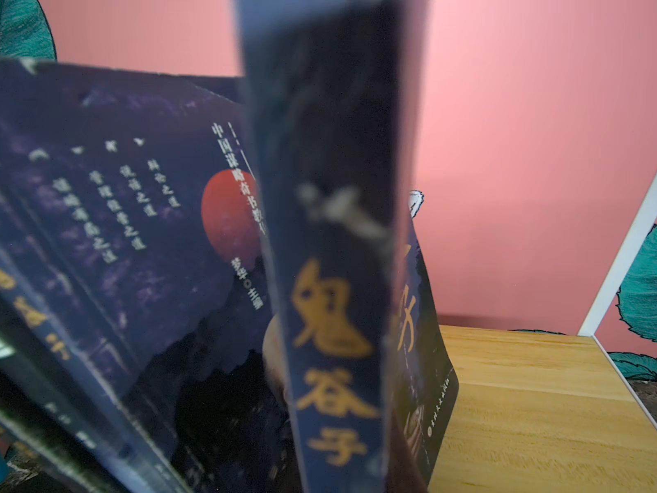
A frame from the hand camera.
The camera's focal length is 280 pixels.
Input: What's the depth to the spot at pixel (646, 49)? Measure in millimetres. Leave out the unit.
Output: 253
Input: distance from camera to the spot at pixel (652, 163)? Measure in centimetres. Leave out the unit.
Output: 29
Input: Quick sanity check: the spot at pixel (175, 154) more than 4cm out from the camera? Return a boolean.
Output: true
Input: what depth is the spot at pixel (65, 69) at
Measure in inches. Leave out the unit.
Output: 3
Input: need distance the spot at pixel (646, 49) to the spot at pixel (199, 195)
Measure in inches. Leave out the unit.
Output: 16
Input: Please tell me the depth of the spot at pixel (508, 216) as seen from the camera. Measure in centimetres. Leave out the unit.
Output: 35
